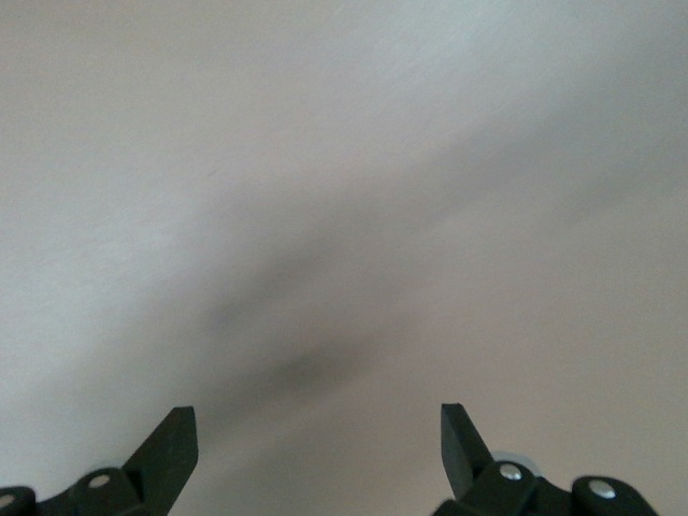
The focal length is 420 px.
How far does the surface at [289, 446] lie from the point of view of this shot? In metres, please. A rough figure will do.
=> 0.35
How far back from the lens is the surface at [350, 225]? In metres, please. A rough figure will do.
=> 0.29
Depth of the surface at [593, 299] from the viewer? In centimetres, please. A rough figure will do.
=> 31
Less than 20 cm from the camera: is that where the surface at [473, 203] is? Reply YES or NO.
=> NO
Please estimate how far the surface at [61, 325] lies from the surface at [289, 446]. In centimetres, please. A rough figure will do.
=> 21
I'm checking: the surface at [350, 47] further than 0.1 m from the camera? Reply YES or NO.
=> YES
